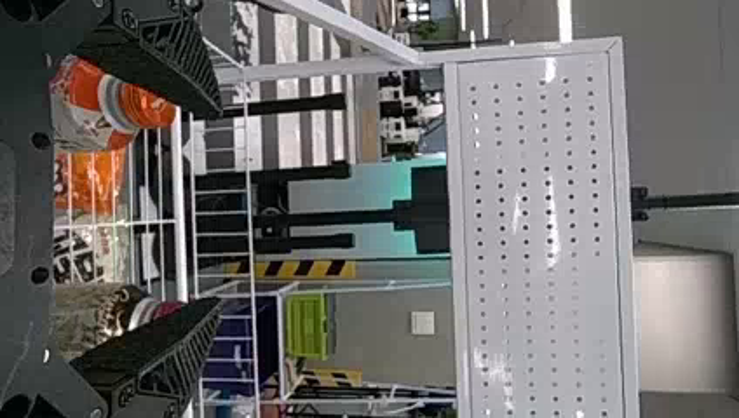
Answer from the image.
[request] Could you check if pixel (593,340) is closer to the camera than 0.6 m? Write 1 for yes and 0 for no.
[reply] 1
[request] Using depth, how far is pixel (274,140) from pixel (394,124)?
[reply] Best guess: 4.28 m.
[request] Camera-to-pixel (274,140) range?
[reply] 2.40 m.
[request] what is distance between pixel (705,235) and pixel (297,148)
[reply] About 2.47 m apart.
